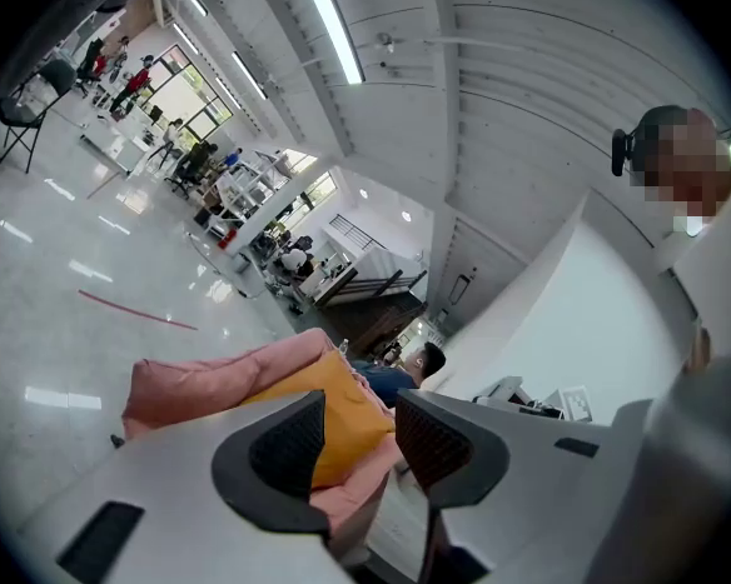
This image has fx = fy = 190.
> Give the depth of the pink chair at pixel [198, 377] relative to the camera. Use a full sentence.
Looking through the camera, the pink chair at pixel [198, 377] is about 0.41 m away.
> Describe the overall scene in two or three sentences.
A wide-angle, tilted view shows a large, bright indoor workspace with a shiny floor, a pale ceiling and long strip lights. Soft seating is just beyond the gripper's jaws, with a dark-haired person near it and another person at the right edge whose face is pixelated. Farther back, several people are around desks and equipment near large windows.
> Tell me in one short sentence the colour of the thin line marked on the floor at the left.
The line on the floor is red.
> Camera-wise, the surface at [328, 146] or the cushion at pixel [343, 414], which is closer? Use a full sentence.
The surface at [328, 146] and the cushion at pixel [343, 414] differ in depth, and the closer of them is the cushion at pixel [343, 414].
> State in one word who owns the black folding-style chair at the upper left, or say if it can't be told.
Unknown.
